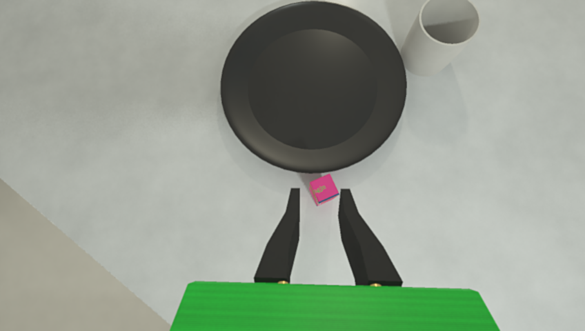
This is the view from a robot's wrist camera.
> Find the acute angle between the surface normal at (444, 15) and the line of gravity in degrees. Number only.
89
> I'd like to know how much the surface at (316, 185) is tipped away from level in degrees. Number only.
1
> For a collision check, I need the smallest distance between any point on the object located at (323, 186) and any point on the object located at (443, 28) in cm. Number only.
17.4
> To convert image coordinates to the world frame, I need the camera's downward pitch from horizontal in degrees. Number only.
79
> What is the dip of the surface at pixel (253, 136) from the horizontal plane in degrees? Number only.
20
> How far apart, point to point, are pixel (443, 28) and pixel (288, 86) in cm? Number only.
20.0
